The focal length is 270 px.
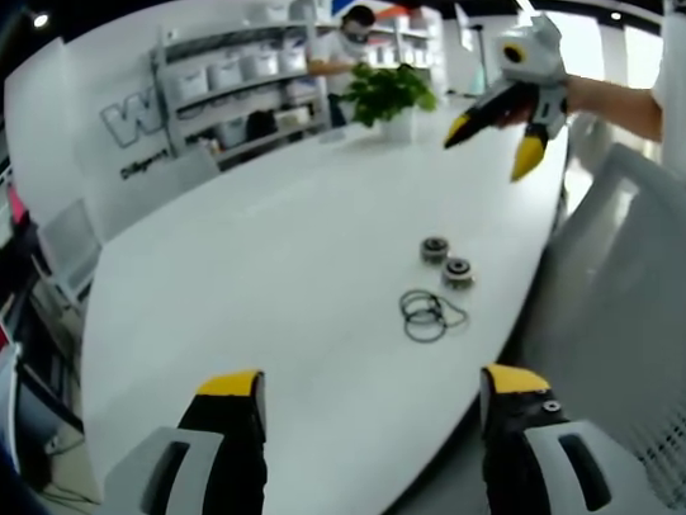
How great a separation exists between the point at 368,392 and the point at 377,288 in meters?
0.137

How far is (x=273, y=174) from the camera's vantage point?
849 mm

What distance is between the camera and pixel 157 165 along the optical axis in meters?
2.006

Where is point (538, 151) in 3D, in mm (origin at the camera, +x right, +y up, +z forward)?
(175, 95, 184)

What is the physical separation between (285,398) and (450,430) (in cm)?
14.9

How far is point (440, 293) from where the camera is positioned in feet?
0.973

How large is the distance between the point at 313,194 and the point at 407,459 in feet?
1.852

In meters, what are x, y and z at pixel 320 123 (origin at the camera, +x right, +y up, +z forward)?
(-0.260, 1.391, 2.575)

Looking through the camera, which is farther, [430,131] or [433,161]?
[430,131]

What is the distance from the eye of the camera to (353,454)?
0.571 ft

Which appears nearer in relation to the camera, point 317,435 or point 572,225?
point 317,435

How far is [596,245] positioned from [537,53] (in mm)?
226

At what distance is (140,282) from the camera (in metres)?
0.463

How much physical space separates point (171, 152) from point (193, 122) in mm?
358

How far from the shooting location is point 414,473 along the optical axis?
0.150 m

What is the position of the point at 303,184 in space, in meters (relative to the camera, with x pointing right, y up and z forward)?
(-0.106, 0.193, 0.696)

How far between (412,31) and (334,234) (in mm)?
4181

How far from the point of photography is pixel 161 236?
641 mm

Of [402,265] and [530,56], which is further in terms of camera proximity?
[402,265]

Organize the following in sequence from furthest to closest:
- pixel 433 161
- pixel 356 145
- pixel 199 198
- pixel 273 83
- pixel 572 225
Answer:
pixel 273 83 > pixel 356 145 > pixel 199 198 > pixel 433 161 > pixel 572 225

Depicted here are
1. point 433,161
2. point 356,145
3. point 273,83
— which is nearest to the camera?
point 433,161

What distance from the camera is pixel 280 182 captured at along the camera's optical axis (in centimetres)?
76.5

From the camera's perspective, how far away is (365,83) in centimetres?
83.3
